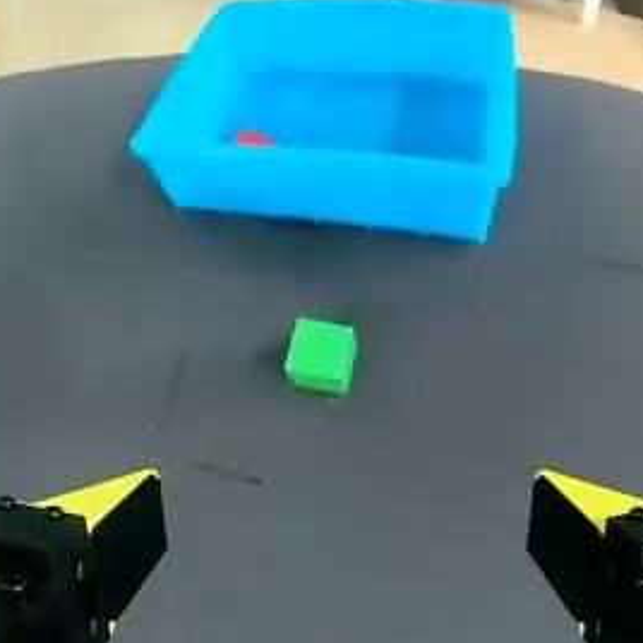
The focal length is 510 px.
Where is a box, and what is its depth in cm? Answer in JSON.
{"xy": [322, 188], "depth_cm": 29.0}
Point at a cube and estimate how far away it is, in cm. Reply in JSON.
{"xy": [322, 353], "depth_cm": 26.0}
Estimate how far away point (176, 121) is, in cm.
31.6
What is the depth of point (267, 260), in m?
0.321
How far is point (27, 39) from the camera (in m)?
1.858
